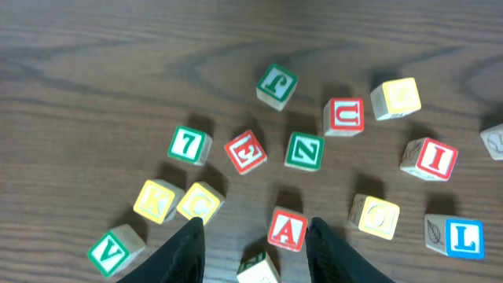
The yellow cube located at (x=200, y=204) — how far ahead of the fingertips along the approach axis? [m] 0.108 m.
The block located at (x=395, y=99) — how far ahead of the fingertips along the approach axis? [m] 0.154 m.
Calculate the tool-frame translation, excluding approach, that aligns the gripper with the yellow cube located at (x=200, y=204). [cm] Left by 4.7 cm; down by 7.8 cm.
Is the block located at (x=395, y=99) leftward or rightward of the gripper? Right.
